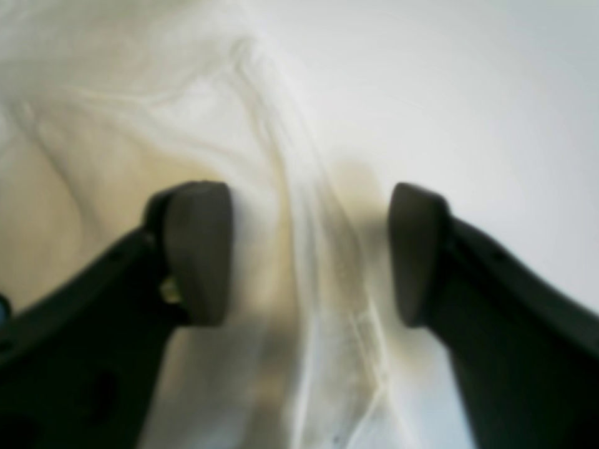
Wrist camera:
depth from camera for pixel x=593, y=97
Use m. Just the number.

0.106

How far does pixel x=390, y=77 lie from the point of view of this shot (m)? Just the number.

0.119

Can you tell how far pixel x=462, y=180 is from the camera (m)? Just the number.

0.109

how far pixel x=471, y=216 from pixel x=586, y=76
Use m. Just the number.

0.059

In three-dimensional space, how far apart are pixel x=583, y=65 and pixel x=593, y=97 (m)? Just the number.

0.012

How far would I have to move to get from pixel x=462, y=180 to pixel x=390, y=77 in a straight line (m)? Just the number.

0.044

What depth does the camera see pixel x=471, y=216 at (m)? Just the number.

0.107

